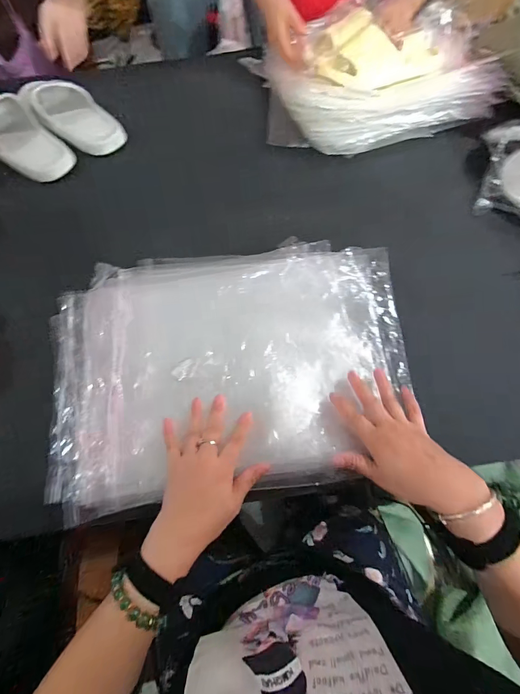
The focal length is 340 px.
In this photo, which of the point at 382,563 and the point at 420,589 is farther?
the point at 420,589

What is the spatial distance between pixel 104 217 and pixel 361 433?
1.984 feet

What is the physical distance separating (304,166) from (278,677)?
29.36 inches

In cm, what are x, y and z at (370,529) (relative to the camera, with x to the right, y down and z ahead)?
(17.7, 29.1, 54.2)

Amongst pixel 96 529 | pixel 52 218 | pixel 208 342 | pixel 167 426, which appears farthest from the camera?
pixel 52 218

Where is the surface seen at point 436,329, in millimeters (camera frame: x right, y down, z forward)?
(322, -33, 618)

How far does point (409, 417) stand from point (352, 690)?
271mm

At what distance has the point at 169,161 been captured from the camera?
0.68m

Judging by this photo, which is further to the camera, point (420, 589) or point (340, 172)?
point (420, 589)

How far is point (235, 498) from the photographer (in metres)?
0.39

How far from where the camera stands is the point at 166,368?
0.48m

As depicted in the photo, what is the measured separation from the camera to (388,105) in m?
0.63

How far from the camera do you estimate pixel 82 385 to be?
1.552 feet

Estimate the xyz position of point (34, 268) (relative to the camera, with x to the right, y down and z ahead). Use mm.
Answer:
(-401, -140, 603)

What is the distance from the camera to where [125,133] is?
69.8cm

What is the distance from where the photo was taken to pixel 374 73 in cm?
64.4

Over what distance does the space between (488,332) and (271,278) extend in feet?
1.20

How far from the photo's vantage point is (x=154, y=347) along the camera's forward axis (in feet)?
1.61

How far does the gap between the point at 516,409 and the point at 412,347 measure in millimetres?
189

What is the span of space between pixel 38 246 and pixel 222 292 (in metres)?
0.36

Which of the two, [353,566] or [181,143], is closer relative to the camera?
[353,566]

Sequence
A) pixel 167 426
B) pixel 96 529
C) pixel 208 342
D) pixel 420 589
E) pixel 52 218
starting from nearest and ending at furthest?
pixel 167 426 < pixel 208 342 < pixel 96 529 < pixel 52 218 < pixel 420 589

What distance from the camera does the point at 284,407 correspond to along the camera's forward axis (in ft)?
1.48
